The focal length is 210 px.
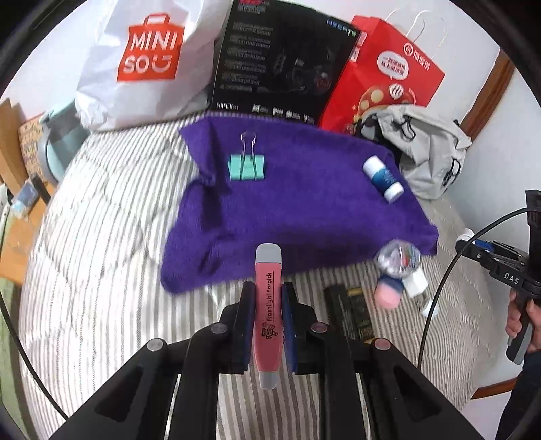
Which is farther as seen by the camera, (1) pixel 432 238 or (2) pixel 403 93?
(2) pixel 403 93

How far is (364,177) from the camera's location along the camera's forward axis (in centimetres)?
31.8

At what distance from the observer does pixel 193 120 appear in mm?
299

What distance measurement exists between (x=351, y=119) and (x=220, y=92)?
24.9 cm

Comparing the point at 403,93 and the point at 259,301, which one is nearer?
the point at 259,301

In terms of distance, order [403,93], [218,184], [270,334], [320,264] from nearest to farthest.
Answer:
[270,334] < [320,264] < [218,184] < [403,93]

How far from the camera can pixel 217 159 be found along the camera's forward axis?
0.234 meters

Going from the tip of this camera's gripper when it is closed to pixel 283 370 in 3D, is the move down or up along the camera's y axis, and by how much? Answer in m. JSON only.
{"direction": "down", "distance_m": 0.080}

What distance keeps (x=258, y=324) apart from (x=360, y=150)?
350 mm

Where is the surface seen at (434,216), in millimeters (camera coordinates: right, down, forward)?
(366, -41, 344)

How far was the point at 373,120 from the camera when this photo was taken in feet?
1.083

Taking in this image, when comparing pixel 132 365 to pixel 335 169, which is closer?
pixel 132 365

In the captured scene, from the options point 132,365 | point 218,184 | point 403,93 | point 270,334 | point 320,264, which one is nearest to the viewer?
point 132,365

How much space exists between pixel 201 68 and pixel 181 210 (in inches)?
9.51

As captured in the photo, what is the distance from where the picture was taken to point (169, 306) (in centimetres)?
15.5

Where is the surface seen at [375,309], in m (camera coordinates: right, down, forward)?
(0.122, 0.084, 0.200)

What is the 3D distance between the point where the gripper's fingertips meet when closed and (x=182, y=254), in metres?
0.064

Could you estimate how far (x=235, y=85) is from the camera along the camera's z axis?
283mm

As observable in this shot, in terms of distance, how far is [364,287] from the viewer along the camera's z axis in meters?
0.211

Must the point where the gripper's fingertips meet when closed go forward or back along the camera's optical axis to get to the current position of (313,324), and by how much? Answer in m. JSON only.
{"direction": "back", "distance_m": 0.052}

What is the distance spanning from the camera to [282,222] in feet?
0.733

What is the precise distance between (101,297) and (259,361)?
0.152m

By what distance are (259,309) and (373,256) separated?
0.562 ft

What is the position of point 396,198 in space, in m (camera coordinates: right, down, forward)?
(0.215, -0.061, 0.293)

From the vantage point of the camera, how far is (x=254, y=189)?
0.782 ft

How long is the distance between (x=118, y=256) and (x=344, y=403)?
0.208 m

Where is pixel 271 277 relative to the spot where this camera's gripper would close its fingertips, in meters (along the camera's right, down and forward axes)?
(0.003, -0.010, -0.009)
